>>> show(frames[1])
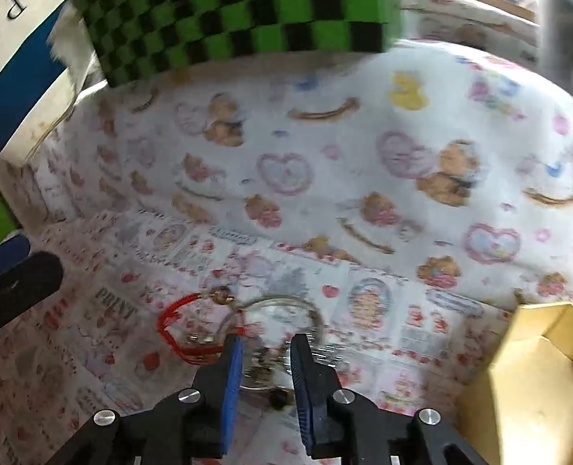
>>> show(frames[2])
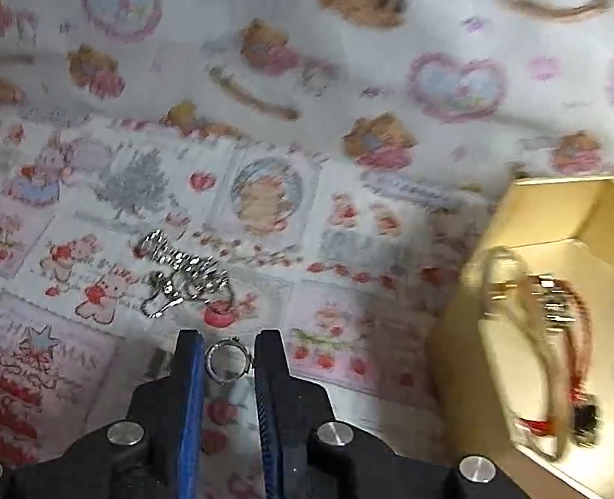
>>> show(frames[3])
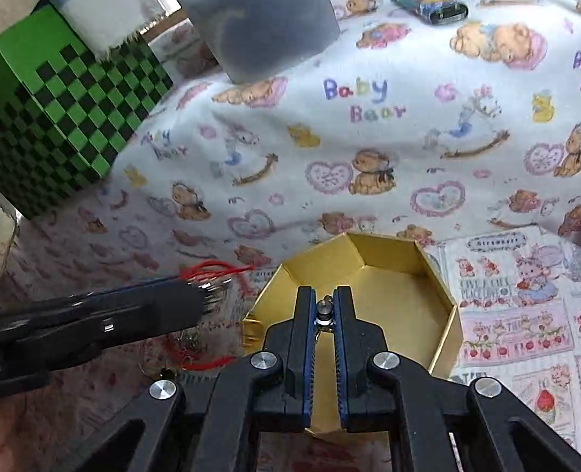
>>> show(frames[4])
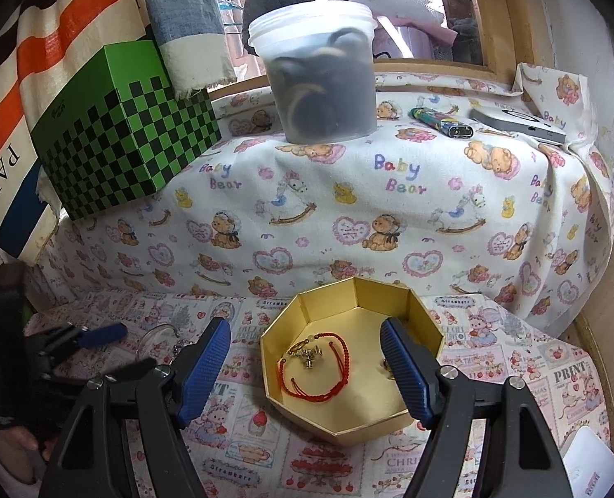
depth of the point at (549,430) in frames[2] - 0.13m
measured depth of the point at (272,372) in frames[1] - 0.14m
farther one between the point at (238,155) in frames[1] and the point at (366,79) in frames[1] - the point at (238,155) in frames[1]
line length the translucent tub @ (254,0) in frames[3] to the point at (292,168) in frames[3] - 0.10m
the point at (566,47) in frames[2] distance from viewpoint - 0.13m
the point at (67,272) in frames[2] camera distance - 0.15m
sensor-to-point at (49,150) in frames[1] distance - 0.28m
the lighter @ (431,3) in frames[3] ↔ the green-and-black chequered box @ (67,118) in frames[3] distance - 0.23m
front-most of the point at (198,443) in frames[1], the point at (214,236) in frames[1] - the point at (198,443) in frames[1]
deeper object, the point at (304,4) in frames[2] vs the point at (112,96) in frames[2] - the point at (112,96) in frames[2]
